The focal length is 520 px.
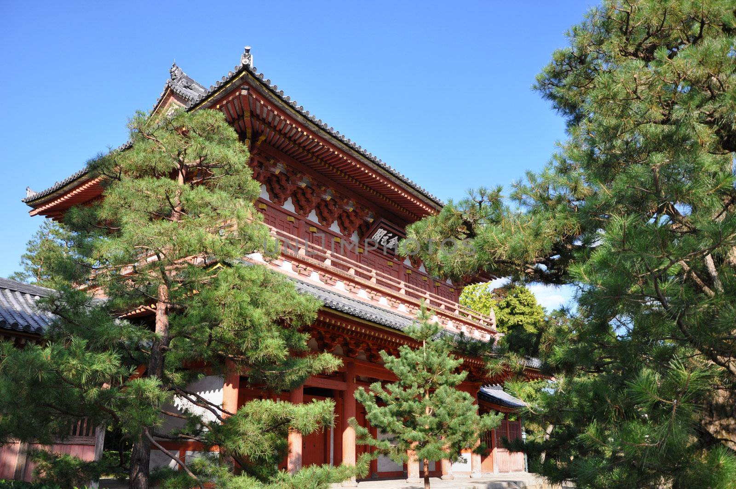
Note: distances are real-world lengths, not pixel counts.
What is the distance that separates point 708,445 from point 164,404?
8021mm

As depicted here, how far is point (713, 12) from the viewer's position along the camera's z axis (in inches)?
218

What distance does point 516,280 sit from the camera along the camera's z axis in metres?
7.31

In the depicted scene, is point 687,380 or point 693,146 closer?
point 687,380

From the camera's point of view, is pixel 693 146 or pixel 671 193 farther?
pixel 693 146

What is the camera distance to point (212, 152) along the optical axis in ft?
21.3

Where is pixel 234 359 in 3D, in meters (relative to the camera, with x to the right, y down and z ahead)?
(-1.57, 1.36, 6.13)

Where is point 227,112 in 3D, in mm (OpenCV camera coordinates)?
(-2525, -2356, 9336)

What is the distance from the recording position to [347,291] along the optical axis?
1130 cm

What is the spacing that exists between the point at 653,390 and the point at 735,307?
923mm

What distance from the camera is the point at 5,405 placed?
16.2 ft

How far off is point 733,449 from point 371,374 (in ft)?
24.2

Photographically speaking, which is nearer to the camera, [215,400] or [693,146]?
[693,146]

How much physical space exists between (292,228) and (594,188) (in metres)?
6.68

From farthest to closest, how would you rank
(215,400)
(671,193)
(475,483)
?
(475,483) → (215,400) → (671,193)

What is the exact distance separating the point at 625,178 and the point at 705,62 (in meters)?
1.55

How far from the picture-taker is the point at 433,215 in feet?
25.5

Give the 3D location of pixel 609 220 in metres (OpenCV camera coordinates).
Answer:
(2.25, -0.22, 4.86)

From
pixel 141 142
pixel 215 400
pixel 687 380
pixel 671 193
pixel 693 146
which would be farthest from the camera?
pixel 215 400

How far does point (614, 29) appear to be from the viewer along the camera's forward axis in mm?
7027

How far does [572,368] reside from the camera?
22.1ft

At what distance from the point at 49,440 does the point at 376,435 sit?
911 centimetres

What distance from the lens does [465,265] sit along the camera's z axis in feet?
22.8
